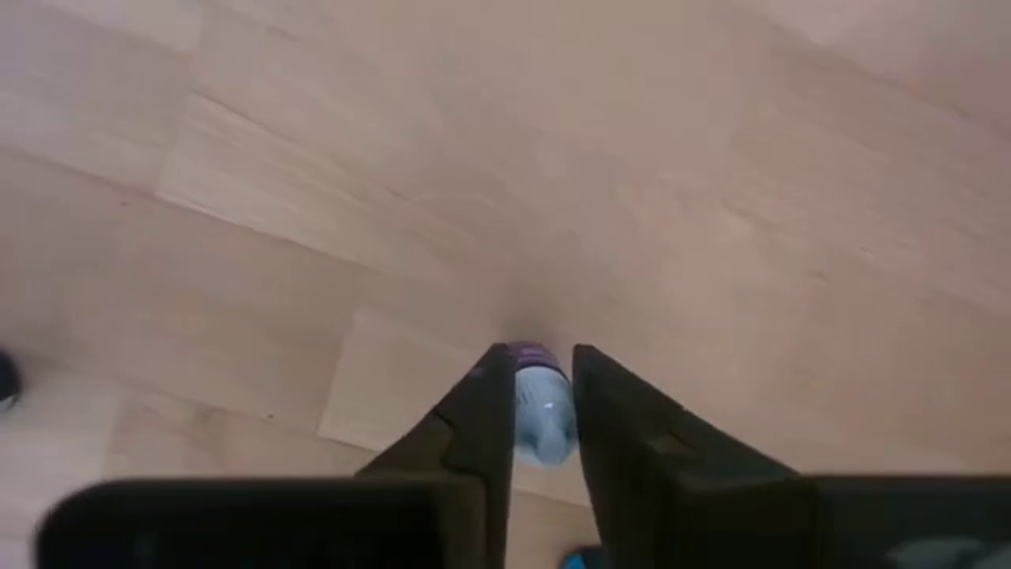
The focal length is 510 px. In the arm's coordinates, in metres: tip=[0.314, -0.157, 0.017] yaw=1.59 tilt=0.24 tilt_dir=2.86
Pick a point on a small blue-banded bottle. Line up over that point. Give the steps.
Small blue-banded bottle: pixel (545, 408)
Spot straight below the gripper: (554, 372)
Offset right in the picture ~ -0.005 m
Offset up in the picture ~ -0.001 m
Picture right, in the arm's axes = (cos(yaw), sin(yaw)) = (cos(1.59), sin(1.59)) = (-0.019, 1.000)
Picture up, in the arm's axes = (-sin(yaw), cos(yaw)) = (-1.000, -0.019)
Move = offset right * picture right + offset up * picture up = -0.005 * (-0.019, 1.000) + (-0.001) * (-1.000, -0.019) = (0.001, -0.005) m
Goal = tip + move = (0.314, -0.157) + (0.001, -0.005) = (0.315, -0.162) m
Distance to move = sqrt(0.001**2 + (-0.005)**2) = 0.005 m
Lined up before the move (within 0.02 m)? 0.005 < 0.02, so yes
